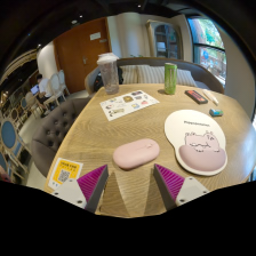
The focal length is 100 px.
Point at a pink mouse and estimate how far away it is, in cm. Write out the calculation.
Position in the image: (137, 153)
Endpoints: (114, 160), (158, 146)
Span in pixels = √((158 − 114)² + (160 − 146)²) = 46 px
Actual span ≈ 10.4 cm
Depth = focal length × actual span ÷ span in pixels = 100 × 10.4 ÷ 46 = 22.6 cm
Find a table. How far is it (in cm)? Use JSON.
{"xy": [109, 135], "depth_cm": 28.6}
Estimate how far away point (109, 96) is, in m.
0.479
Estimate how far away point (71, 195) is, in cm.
6.4
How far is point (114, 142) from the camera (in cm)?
26.6
